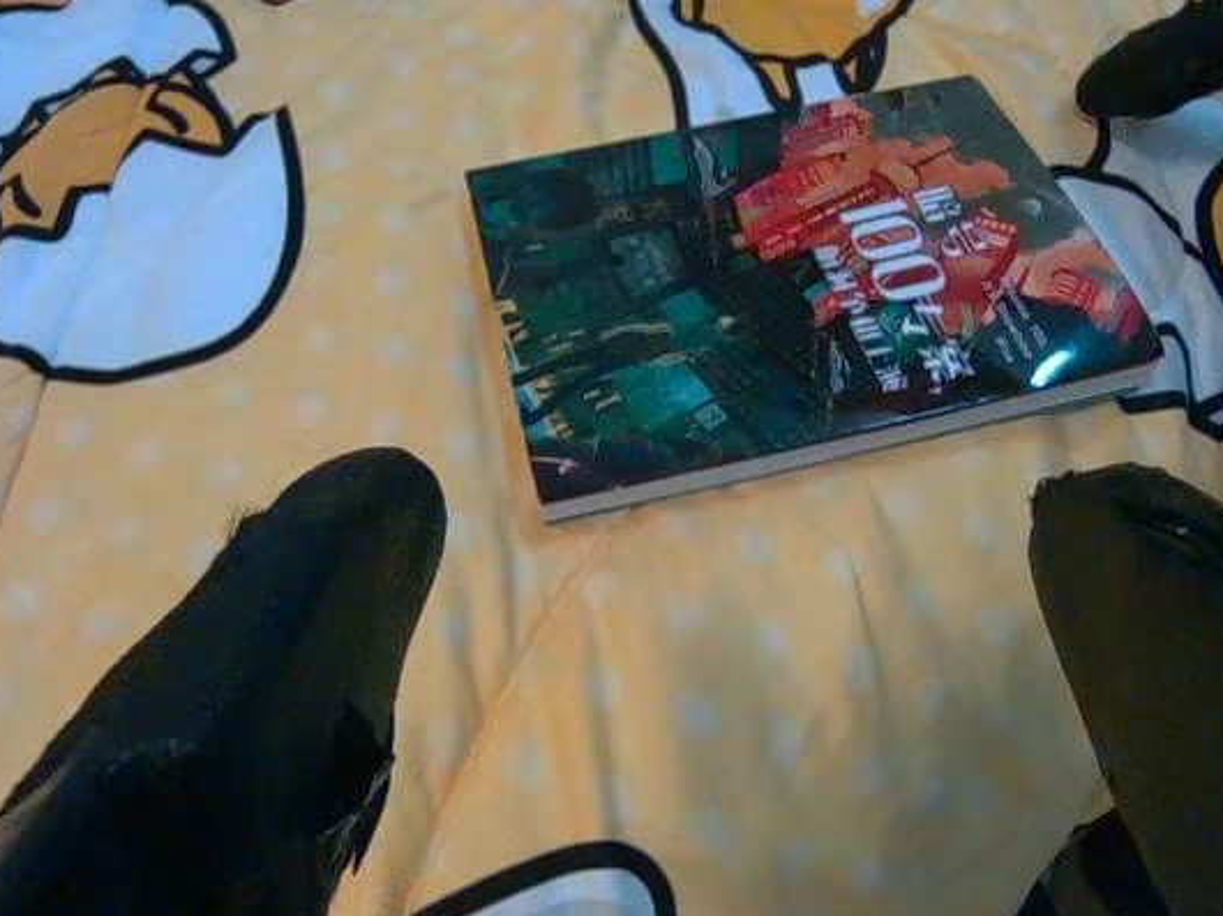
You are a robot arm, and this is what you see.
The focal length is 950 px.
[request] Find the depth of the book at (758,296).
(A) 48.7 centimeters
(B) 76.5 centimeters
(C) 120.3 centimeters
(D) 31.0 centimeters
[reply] D
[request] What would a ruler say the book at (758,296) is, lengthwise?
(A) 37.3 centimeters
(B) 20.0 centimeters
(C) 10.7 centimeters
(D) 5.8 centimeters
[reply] B
